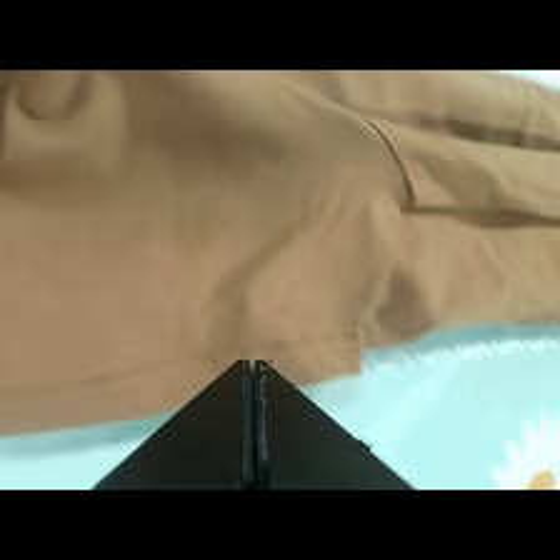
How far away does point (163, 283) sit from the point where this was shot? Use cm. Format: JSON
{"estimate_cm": 26.3}

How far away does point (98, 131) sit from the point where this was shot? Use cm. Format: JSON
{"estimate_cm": 24.2}

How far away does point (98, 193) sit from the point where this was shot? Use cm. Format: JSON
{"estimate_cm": 24.5}

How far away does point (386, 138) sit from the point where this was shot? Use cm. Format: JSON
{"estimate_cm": 32.4}

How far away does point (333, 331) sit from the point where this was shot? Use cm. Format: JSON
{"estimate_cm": 31.5}

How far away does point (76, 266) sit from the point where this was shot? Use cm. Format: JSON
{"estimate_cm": 24.2}

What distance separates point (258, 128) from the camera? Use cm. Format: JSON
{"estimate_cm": 27.9}

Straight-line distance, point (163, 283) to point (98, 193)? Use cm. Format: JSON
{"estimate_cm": 4.7}

